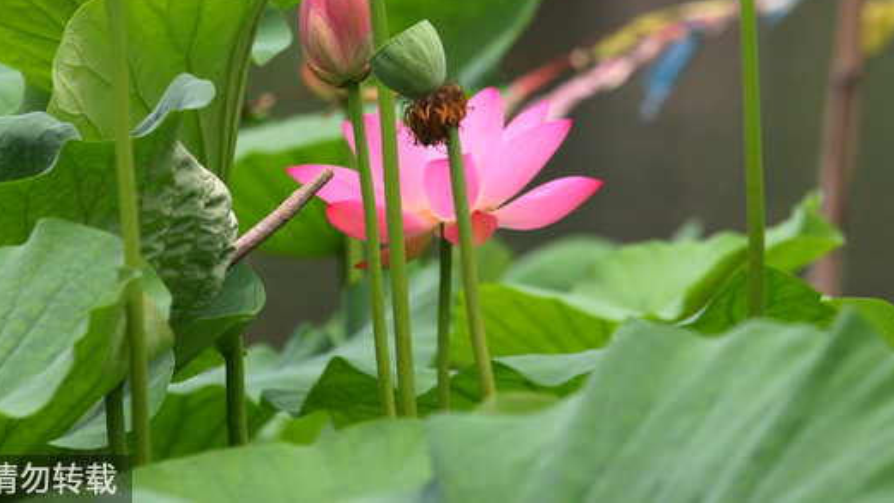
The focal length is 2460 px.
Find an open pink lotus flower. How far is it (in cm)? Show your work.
Position in the image: (486, 177)
Edge pixels: (297, 181), (599, 181)
Apparent size = 599 − 297 = 302 px
Physical size ≈ 27.3 cm
Depth = focal length × physical size / apparent size = 2460 × 27.3 / 302 = 222.4 cm
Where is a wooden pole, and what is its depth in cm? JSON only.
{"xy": [843, 102], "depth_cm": 373.2}
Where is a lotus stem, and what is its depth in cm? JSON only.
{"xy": [124, 162], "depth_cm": 190.8}
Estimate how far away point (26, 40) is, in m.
2.45
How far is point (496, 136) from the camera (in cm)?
222.7
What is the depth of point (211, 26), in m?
2.27
